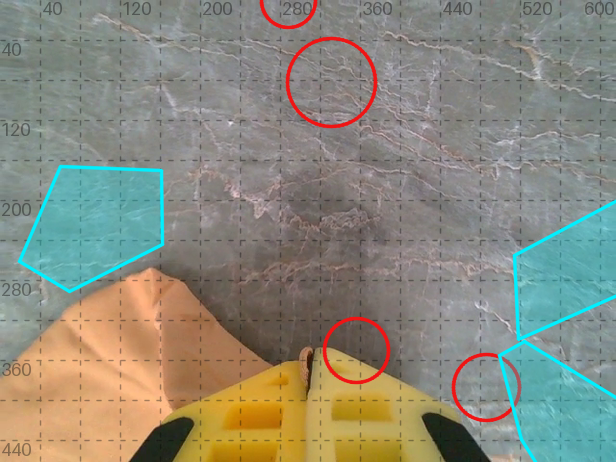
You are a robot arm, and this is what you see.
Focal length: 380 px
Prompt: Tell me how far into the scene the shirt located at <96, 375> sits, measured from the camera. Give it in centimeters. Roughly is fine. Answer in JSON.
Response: {"answer_cm": 18}

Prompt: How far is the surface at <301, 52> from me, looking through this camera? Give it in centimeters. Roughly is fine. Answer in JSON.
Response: {"answer_cm": 17}

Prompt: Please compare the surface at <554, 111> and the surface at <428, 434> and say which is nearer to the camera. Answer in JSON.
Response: {"answer": "surface at <428, 434>"}

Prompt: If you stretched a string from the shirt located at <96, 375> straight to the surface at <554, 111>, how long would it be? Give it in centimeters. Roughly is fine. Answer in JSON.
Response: {"answer_cm": 24}

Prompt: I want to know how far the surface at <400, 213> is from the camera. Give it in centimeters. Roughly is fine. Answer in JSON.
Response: {"answer_cm": 17}

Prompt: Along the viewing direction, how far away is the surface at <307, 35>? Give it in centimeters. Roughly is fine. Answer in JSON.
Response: {"answer_cm": 17}

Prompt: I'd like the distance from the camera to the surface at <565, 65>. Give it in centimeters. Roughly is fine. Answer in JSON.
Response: {"answer_cm": 16}

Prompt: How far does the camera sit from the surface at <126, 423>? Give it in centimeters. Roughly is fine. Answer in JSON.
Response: {"answer_cm": 18}

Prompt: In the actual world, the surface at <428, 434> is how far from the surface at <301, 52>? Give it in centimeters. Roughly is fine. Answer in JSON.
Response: {"answer_cm": 16}

